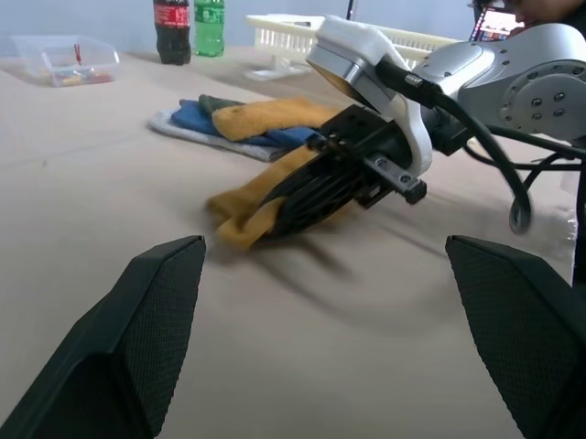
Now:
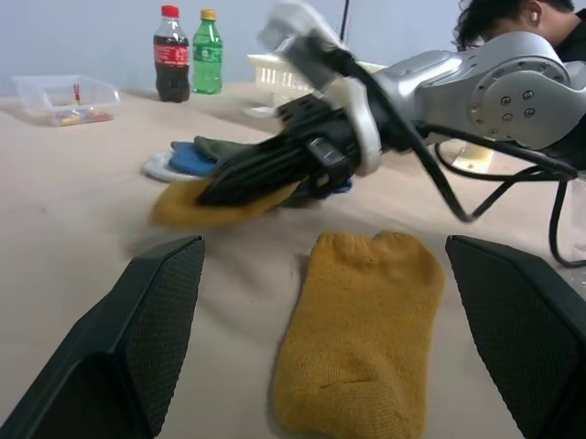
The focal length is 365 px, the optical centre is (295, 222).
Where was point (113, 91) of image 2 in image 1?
[113, 53]
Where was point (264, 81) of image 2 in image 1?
[263, 43]
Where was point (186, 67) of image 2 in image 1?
[186, 28]
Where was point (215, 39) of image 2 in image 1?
[217, 0]
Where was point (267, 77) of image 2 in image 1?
[266, 38]
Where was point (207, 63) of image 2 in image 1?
[208, 24]
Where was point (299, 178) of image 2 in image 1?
moved
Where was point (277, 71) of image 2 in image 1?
[276, 32]
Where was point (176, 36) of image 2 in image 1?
out of view
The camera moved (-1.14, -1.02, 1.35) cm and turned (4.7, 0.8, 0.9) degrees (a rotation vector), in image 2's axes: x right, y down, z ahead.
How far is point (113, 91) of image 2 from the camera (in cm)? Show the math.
Same point in image 1: (113, 53)
Lens distortion: small
Without the rotation = (113, 53) rotated by (-4.7, -0.8, -0.9) degrees = (110, 90)
Shift in x = 110 − 113 = -3 px, too small to triangulate
Depth ≈ 54.1 cm
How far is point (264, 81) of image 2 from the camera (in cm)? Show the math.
Same point in image 1: (263, 43)
Lens distortion: small
Without the rotation = (263, 43) rotated by (-4.7, -0.8, -0.9) degrees = (257, 79)
Shift in x = 257 − 264 = -7 px, too small to triangulate
Depth ≈ 56.7 cm
